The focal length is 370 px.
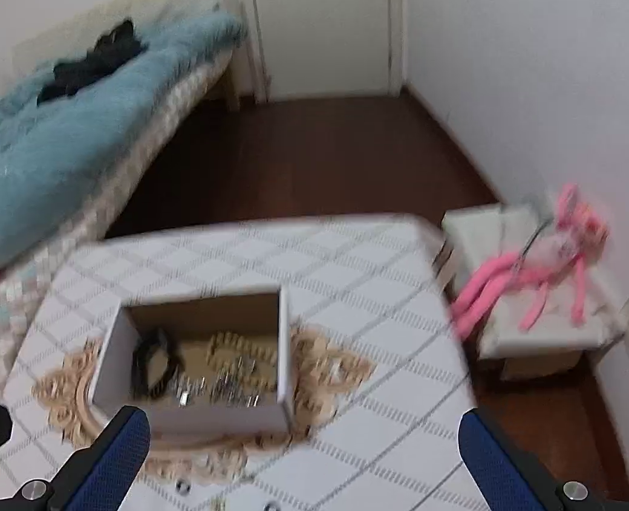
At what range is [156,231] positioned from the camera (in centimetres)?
129.8

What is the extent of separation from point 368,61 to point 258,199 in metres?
1.347

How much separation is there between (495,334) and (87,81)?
1.656m

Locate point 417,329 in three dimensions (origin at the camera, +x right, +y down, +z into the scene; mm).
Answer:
(113, 78, 390)

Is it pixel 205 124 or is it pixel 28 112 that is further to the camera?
pixel 205 124

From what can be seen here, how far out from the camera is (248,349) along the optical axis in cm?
37.8

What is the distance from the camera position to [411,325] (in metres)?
0.394

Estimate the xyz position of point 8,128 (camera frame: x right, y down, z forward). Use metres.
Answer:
(-1.188, -0.557, 1.045)

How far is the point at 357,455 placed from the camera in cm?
29.3

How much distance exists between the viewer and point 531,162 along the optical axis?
3.112 ft

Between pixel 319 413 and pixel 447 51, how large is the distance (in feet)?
5.446

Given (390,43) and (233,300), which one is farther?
(390,43)

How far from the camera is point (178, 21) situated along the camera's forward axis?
163.0 centimetres

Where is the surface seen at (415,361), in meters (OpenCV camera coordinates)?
(0.104, 0.107, 0.361)

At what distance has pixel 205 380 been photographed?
355mm

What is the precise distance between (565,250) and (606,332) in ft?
0.682

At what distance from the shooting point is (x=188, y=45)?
127.6 centimetres

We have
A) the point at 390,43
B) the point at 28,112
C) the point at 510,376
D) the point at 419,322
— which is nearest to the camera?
the point at 419,322

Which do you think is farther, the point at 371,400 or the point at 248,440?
the point at 371,400

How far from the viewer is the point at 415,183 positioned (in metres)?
1.443

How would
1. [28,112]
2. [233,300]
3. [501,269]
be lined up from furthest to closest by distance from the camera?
1. [28,112]
2. [501,269]
3. [233,300]

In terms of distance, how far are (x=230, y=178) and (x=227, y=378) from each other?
4.258ft

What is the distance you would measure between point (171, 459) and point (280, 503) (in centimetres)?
11.2
